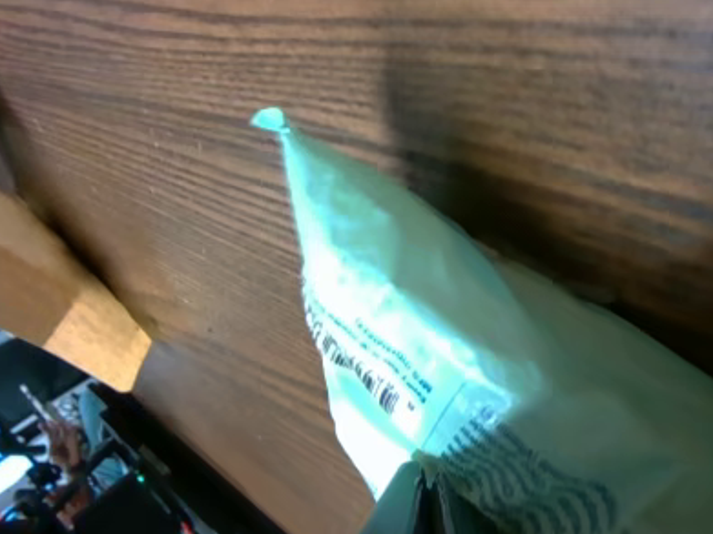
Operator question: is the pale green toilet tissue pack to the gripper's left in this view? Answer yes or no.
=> no
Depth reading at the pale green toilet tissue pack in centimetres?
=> 6.4
